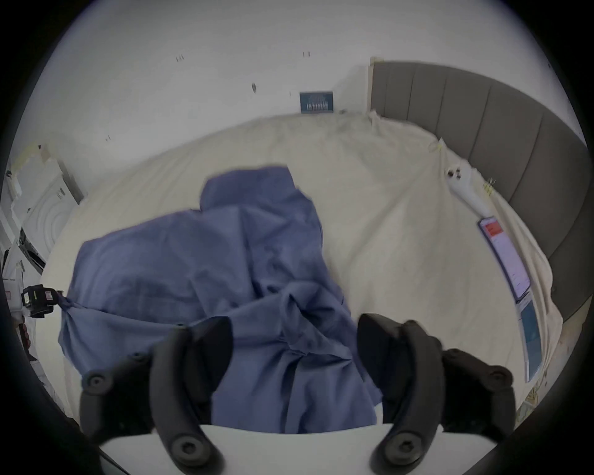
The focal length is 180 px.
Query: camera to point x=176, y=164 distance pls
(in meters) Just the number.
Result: 0.452
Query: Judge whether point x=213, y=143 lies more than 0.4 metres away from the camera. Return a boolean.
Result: true
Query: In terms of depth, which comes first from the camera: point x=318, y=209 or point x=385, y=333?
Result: point x=385, y=333
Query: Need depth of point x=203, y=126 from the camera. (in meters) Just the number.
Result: 0.716
